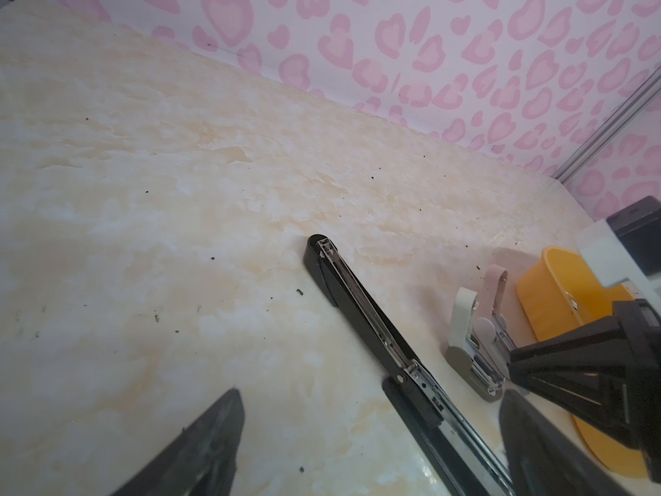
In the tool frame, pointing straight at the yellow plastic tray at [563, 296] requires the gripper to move down.
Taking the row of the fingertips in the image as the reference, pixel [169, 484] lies below it.
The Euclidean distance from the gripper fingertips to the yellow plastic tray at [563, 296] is 33 centimetres.
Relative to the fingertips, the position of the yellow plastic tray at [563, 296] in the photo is higher.
